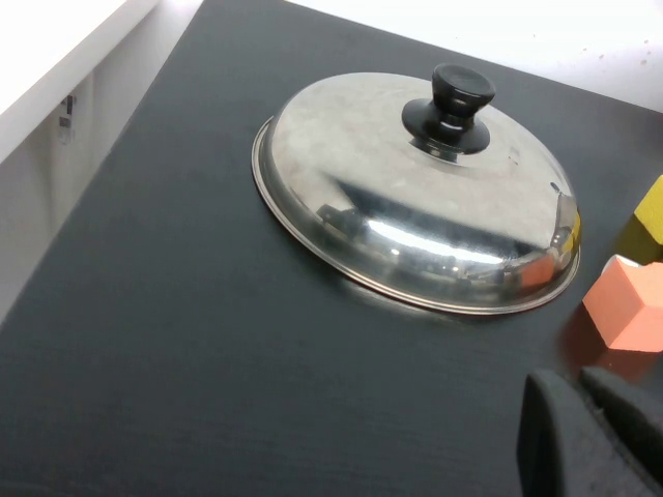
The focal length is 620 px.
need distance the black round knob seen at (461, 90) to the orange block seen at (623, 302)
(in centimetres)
14.2 centimeters.
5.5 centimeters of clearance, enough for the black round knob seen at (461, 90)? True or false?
True.
